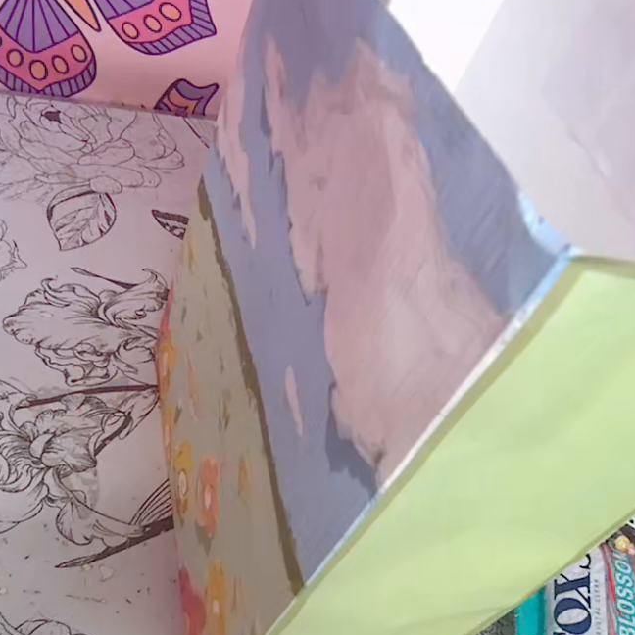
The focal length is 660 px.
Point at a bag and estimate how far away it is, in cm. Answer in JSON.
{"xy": [511, 222], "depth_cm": 11.4}
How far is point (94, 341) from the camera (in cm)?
40.4
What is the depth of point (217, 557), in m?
0.279
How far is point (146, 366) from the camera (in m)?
0.406
